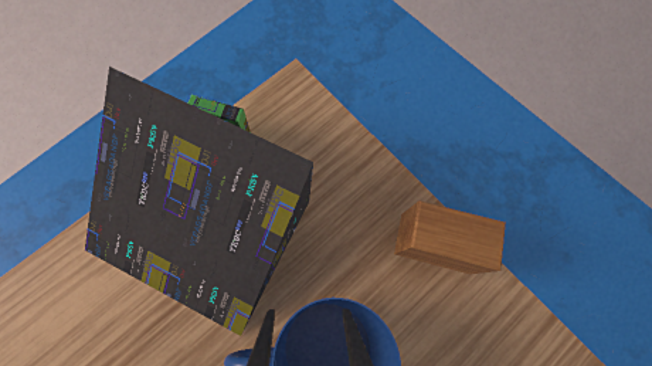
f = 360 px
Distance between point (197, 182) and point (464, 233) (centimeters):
20 centimeters
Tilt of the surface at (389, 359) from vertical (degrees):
4 degrees
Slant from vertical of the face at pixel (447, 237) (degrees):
90 degrees
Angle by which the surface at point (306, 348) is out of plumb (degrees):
90 degrees
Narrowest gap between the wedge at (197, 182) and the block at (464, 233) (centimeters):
8 centimeters
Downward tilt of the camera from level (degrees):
72 degrees
